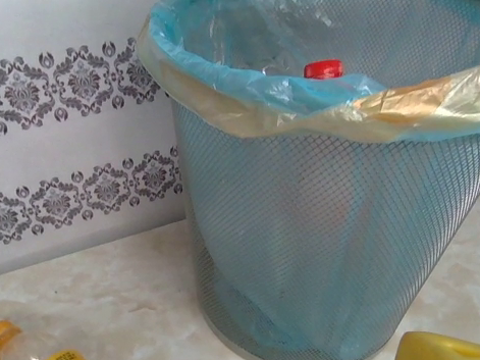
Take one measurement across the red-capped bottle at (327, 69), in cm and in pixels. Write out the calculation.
Physical size ≈ 3.1 cm
Edges: (304, 69), (342, 69)
Size in pixels = 342 − 304 = 38 px
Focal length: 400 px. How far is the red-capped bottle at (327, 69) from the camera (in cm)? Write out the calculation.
Depth = focal length × physical size / size in pixels = 400 × 3.1 / 38 = 32.6 cm
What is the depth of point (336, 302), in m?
0.30
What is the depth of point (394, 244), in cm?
25.7
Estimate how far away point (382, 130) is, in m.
0.17
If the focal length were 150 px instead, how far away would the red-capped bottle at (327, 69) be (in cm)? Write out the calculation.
Depth = focal length × physical size / size in pixels = 150 × 3.1 / 38 = 12.2 cm
